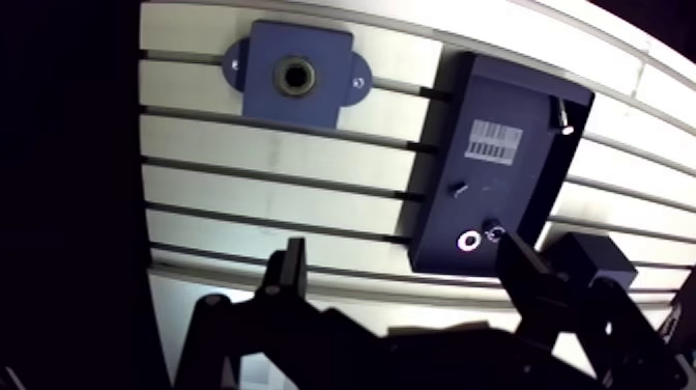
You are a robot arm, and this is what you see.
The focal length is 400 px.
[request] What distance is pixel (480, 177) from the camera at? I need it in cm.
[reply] 35.1 cm.
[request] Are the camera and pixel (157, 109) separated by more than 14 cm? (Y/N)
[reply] Y.
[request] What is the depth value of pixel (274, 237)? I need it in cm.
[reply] 38.8 cm.
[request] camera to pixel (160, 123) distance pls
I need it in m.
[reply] 0.324 m.
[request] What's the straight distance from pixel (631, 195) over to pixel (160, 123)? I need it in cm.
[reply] 51.7 cm.
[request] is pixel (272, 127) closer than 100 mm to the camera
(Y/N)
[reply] N.
